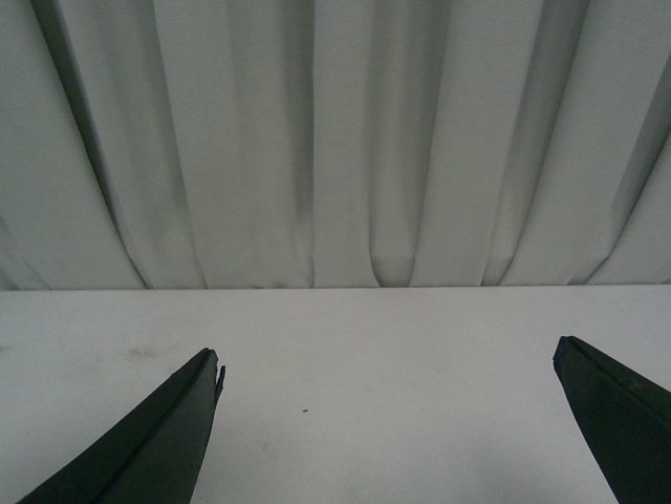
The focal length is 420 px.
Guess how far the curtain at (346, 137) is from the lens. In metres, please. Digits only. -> 0.413
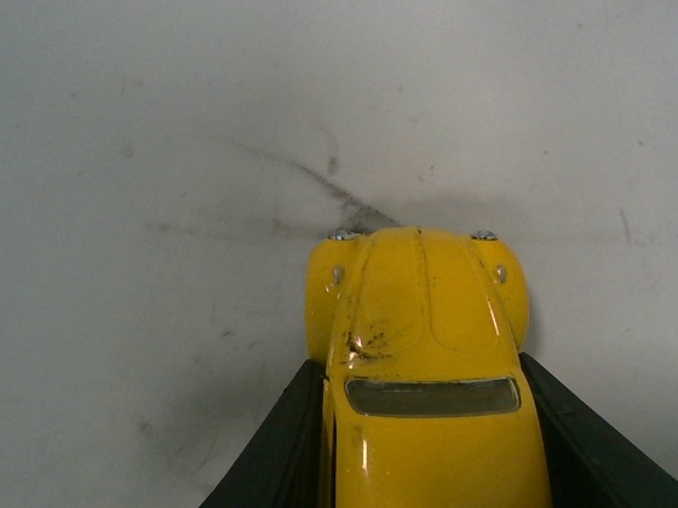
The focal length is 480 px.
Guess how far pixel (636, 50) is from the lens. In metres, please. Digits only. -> 0.151
